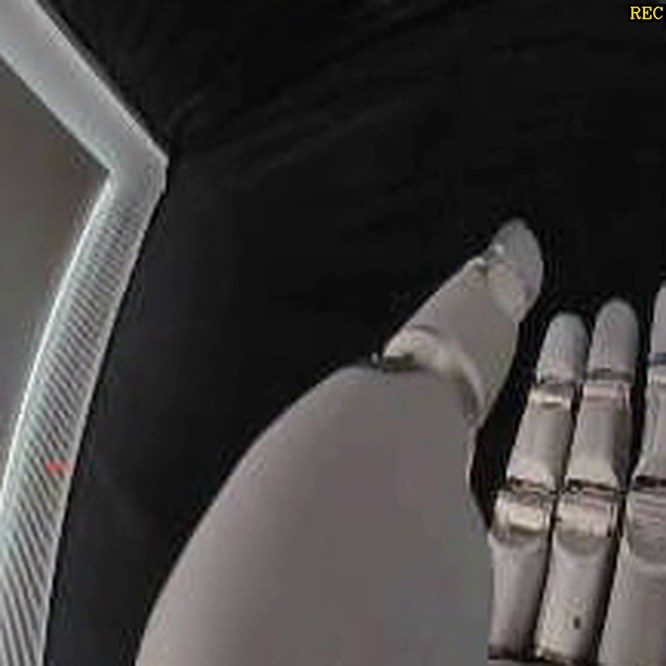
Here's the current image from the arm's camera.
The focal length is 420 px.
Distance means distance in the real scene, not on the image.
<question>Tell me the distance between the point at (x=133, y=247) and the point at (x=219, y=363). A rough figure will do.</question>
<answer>0.93 m</answer>
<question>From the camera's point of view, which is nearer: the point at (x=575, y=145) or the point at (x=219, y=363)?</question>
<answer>The point at (x=575, y=145)</answer>
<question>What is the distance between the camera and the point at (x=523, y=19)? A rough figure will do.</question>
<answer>0.94 m</answer>
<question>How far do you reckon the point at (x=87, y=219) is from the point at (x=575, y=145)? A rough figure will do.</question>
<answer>1.73 m</answer>
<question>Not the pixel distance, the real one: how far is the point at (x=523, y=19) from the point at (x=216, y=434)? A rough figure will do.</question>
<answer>1.16 m</answer>
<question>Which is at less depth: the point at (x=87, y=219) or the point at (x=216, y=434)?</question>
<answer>The point at (x=216, y=434)</answer>
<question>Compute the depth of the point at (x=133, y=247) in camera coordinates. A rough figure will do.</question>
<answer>1.74 m</answer>
